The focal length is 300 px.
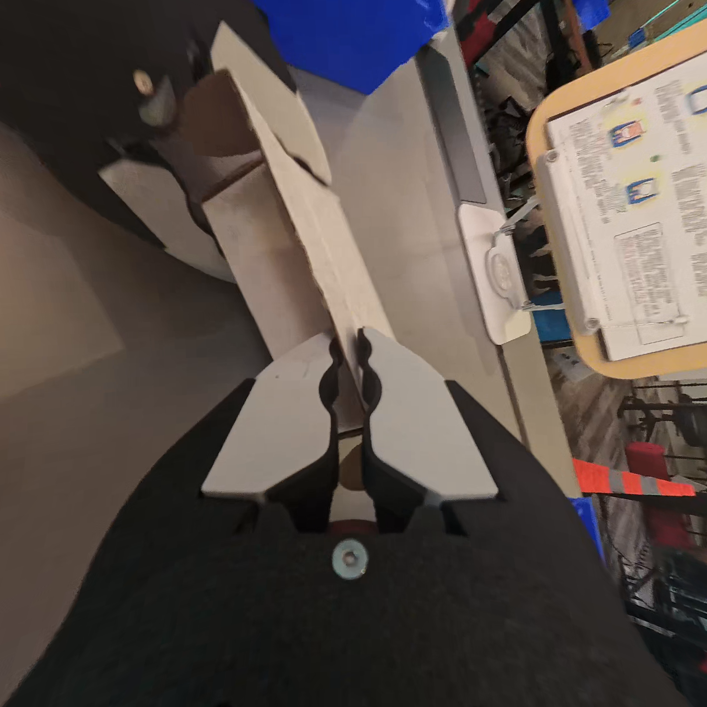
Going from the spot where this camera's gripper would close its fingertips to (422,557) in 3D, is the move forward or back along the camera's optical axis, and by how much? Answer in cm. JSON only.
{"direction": "back", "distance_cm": 9.4}

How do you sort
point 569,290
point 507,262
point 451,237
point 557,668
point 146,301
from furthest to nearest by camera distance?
point 507,262 → point 451,237 → point 569,290 → point 146,301 → point 557,668

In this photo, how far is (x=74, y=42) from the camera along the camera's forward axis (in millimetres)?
102

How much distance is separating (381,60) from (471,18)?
0.86m

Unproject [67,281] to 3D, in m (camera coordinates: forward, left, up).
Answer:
(0.164, 0.158, 0.040)

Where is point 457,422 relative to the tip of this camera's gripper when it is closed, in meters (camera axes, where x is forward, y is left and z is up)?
(-0.063, -0.029, -0.029)

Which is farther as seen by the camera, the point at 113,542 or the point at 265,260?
the point at 265,260

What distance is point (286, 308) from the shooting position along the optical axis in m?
0.15

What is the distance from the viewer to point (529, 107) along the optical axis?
3054mm

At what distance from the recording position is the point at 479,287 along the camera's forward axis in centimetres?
44.9

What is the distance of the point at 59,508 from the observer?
0.489ft

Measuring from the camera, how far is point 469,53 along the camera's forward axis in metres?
2.04

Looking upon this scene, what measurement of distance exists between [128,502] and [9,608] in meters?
0.16

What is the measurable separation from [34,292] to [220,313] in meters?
0.09

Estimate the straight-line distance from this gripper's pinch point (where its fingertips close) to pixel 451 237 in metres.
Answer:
0.36

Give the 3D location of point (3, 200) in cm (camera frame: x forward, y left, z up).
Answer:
(15.3, 18.1, 7.9)

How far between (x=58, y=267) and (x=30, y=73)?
3.67 inches

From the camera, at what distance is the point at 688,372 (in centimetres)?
477.3

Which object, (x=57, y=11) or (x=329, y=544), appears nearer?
(x=329, y=544)

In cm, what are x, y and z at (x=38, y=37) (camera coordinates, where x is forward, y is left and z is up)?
(9.8, 10.4, 10.4)

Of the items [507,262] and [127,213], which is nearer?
[127,213]

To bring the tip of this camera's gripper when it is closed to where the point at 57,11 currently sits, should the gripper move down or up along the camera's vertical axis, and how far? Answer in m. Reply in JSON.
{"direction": "up", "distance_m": 0.102}

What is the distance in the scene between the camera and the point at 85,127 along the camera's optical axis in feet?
0.38

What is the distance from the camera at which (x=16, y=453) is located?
14.3 cm

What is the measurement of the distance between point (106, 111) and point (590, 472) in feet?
6.91

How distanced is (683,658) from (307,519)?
3.13 metres

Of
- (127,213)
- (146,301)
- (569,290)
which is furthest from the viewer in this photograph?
(569,290)
